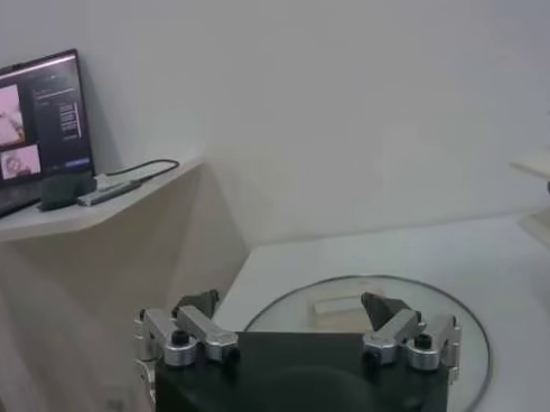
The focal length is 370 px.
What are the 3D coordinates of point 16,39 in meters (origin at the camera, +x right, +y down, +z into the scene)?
(-0.535, -0.343, 0.759)

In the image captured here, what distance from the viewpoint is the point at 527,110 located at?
598mm

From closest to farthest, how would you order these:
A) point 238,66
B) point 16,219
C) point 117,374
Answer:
1. point 16,219
2. point 238,66
3. point 117,374

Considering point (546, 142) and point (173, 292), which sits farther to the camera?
point (173, 292)

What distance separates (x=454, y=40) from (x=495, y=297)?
0.41m

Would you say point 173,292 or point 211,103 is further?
point 173,292

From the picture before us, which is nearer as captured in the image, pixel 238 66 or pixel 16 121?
pixel 238 66

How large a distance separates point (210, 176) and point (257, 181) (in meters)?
0.10

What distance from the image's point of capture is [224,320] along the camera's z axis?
530 mm

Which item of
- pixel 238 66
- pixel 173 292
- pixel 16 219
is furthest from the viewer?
pixel 173 292

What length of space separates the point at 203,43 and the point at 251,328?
51.0cm

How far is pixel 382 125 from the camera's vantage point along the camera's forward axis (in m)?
0.65

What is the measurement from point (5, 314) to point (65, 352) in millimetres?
196

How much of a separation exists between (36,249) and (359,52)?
2.853ft

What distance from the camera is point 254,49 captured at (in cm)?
66.3

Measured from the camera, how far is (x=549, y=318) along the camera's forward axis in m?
0.39

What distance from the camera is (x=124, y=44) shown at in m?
0.71

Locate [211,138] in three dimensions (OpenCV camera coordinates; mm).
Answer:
(-125, -133, 728)

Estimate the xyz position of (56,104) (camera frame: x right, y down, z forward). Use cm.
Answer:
(-44.0, -20.4, 74.0)

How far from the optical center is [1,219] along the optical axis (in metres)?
0.51

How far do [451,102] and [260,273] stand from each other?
0.44 m

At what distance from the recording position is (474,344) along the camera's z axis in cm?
38.3

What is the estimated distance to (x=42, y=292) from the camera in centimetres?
95.0
